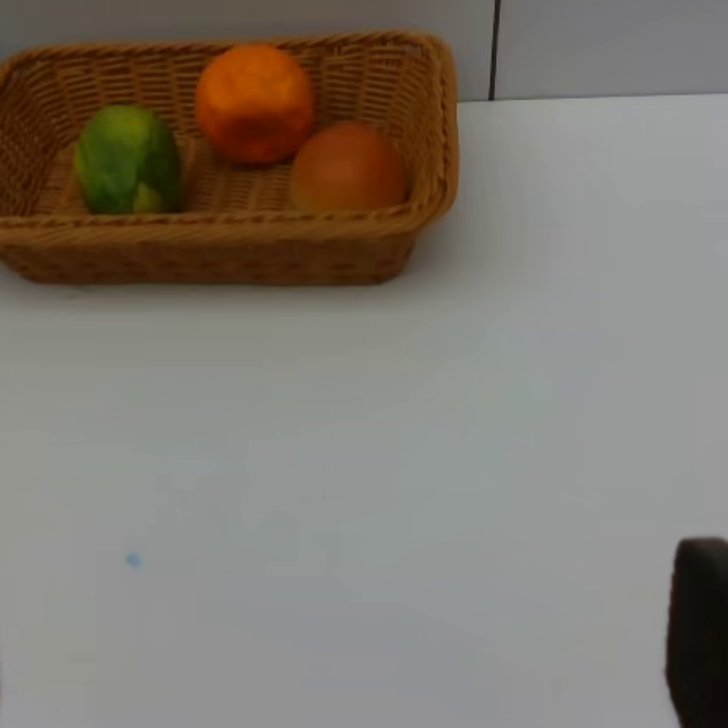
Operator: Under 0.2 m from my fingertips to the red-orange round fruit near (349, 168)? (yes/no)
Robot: No
